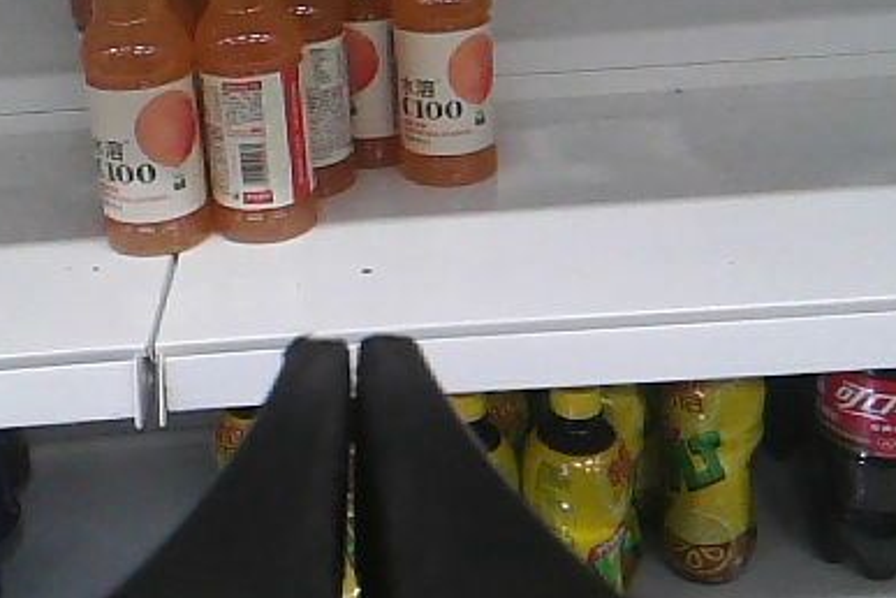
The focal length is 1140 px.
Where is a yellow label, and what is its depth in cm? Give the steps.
Position in the image: (711, 416)
Edge pixels: (670, 479), (751, 479)
Span in the image = 751 − 670 = 81 px
Actual span ≈ 5.4 cm
Depth = focal length × actual span ÷ span in the image = 1140 × 5.4 ÷ 81 = 76.0 cm
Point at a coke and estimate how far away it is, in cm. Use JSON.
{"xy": [876, 413], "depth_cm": 75.0}
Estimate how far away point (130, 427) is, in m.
1.006
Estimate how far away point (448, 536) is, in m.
0.079
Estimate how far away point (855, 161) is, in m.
0.738
